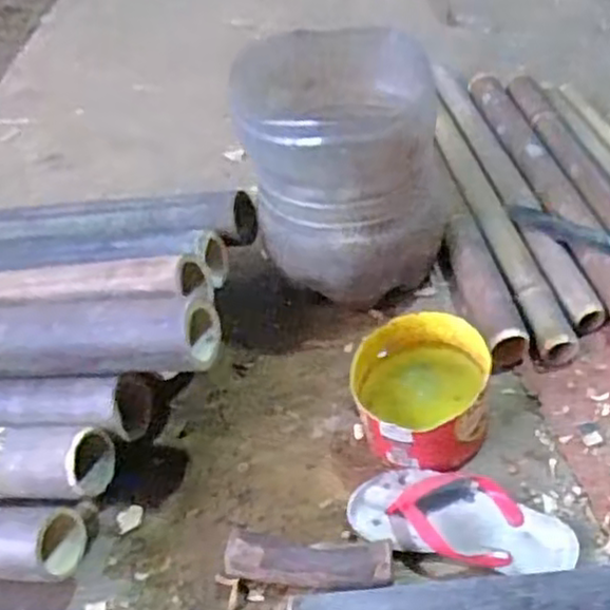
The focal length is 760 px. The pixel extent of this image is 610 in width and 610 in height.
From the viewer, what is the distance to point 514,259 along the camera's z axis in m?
0.94

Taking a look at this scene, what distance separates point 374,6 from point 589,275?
902mm

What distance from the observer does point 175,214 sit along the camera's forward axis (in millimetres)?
985

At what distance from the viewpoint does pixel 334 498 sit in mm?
796

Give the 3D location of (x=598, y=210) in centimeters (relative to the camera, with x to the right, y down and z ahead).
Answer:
(38.4, -12.3, 96.2)

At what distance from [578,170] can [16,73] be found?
1.07 metres

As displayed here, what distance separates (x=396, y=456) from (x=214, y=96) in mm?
870

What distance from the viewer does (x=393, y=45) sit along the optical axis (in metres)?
0.95

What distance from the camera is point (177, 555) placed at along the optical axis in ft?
2.59

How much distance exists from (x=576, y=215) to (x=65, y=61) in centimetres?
103.2

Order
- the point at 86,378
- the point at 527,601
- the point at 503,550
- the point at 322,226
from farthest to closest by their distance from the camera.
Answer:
the point at 322,226
the point at 86,378
the point at 503,550
the point at 527,601

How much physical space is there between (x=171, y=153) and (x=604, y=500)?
930 mm

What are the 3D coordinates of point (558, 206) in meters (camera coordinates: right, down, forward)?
(0.332, -0.127, 0.970)

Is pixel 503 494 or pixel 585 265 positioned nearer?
pixel 503 494

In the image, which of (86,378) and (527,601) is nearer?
(527,601)

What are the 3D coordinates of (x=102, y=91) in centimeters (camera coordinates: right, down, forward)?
(-34.5, -37.1, 147.9)

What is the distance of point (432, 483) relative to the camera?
76.0 cm

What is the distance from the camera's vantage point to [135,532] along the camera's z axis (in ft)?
2.67

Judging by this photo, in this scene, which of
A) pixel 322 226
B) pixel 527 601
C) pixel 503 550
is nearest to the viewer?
pixel 527 601

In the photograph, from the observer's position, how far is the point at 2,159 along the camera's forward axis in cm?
138.2

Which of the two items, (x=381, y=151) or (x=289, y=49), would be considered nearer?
(x=381, y=151)

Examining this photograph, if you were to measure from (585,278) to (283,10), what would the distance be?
3.374ft

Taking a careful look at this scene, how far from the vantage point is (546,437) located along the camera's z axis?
0.80m
